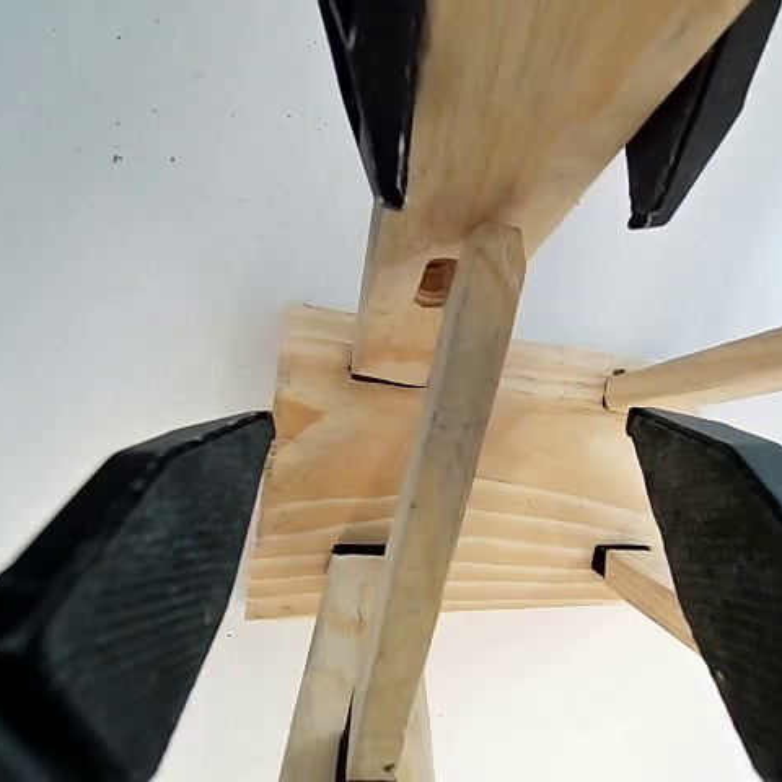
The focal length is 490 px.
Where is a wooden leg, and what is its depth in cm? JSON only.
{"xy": [489, 277], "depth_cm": 9.1}
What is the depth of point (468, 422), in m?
0.087
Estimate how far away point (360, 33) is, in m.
0.067
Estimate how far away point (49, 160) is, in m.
0.209
